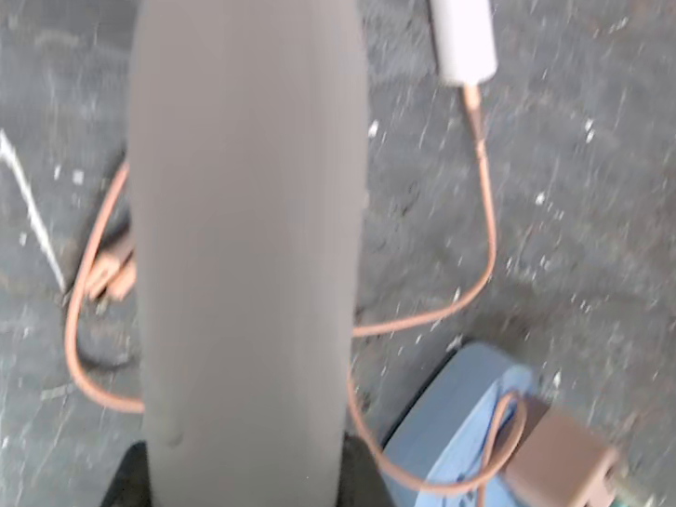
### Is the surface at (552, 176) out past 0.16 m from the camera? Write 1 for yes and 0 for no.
1

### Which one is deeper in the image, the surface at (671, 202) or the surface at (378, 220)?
The surface at (671, 202)

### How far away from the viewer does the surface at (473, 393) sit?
0.334 m

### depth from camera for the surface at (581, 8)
0.348 m

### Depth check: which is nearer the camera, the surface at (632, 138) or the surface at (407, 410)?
The surface at (407, 410)

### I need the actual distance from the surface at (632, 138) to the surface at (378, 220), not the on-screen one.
0.215 m

